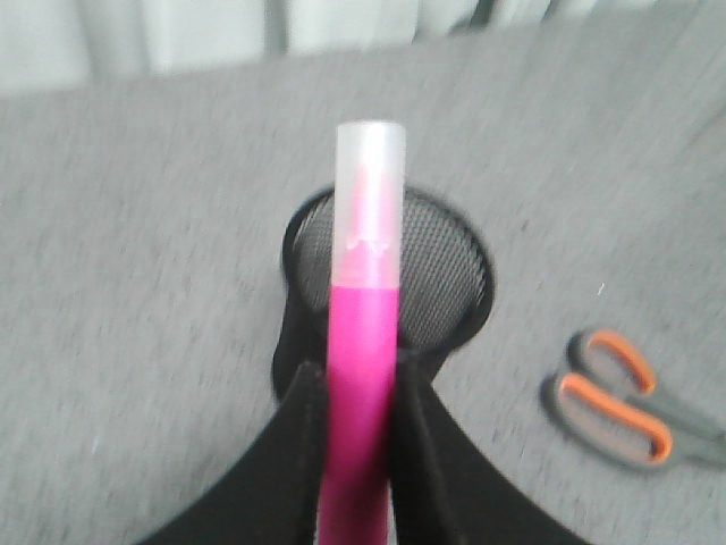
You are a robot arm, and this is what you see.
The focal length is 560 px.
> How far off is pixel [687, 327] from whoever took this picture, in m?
about 0.374 meters
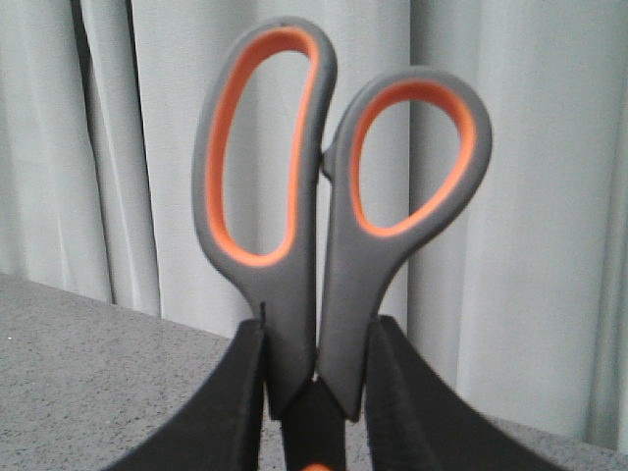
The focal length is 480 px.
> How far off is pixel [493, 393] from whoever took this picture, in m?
about 0.369 meters
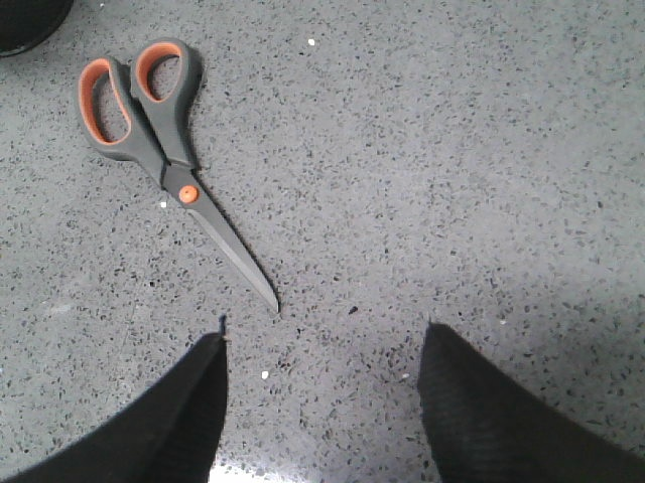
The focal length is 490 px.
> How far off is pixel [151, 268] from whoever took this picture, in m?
about 0.258 meters
